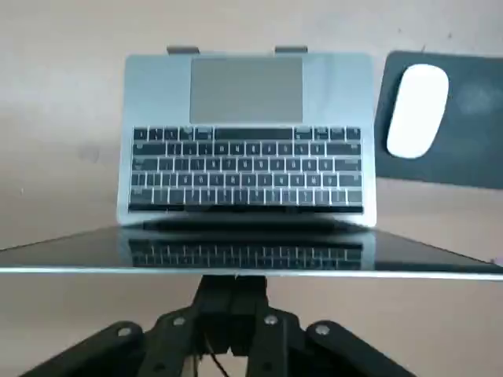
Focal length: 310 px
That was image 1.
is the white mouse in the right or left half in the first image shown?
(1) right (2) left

1

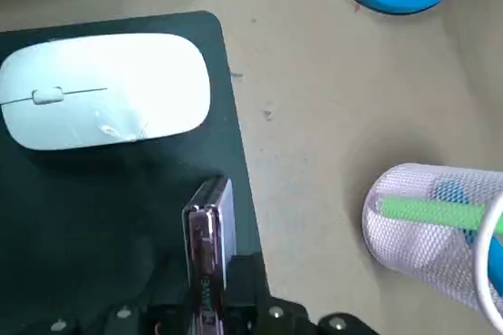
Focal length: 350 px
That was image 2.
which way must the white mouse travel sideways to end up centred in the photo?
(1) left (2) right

2

